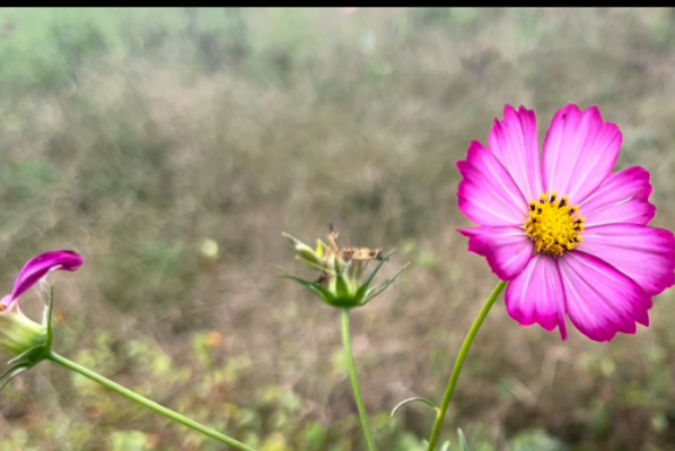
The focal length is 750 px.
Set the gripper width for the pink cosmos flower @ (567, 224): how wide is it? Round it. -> 7 centimetres.
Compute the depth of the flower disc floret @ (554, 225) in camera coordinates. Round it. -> 21 centimetres.
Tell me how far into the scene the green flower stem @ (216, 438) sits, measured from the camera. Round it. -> 18 centimetres.
